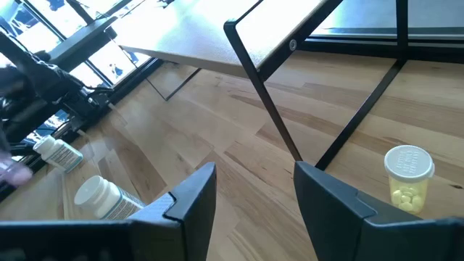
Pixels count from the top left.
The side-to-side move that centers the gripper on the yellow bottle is 10.7cm to the right.
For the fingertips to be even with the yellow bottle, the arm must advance 4.7cm.
